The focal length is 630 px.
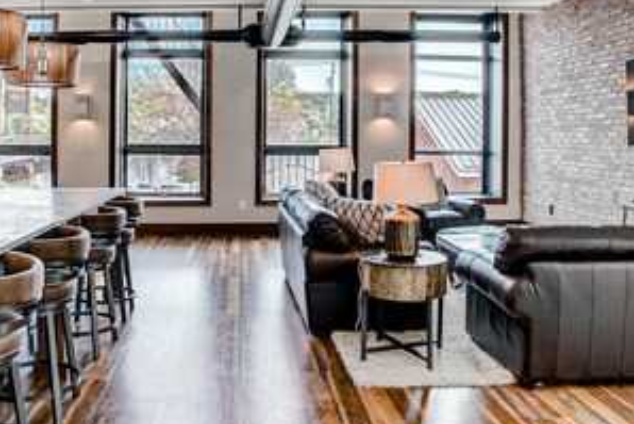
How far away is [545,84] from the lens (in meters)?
8.49

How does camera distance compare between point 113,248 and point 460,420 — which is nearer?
point 460,420

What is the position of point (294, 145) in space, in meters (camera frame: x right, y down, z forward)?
(-0.34, -0.94, 8.78)

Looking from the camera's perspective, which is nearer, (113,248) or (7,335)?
(7,335)

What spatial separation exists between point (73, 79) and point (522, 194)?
6.57 m

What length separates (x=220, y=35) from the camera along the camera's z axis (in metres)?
7.43

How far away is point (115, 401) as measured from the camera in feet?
10.9

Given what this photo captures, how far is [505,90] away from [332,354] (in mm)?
6101

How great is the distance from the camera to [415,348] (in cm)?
426

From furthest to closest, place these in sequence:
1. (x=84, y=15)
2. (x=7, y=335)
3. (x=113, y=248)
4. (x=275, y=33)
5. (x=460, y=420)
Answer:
1. (x=84, y=15)
2. (x=275, y=33)
3. (x=113, y=248)
4. (x=460, y=420)
5. (x=7, y=335)

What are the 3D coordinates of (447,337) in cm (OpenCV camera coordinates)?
(85, 81, 455)

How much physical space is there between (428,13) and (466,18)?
59 cm

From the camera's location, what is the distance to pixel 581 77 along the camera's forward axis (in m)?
7.58

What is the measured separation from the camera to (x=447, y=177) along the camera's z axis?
927cm

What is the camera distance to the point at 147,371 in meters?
3.75

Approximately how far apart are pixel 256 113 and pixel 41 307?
611 centimetres

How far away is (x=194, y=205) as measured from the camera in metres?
8.58

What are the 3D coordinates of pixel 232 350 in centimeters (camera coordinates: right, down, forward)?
(-56, 86, 414)

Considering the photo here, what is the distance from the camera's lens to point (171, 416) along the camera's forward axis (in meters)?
3.19

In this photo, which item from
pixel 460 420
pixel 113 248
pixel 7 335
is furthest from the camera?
pixel 113 248

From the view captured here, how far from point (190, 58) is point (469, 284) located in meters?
5.53

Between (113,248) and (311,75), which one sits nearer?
(113,248)

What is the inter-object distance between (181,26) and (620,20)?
530 centimetres
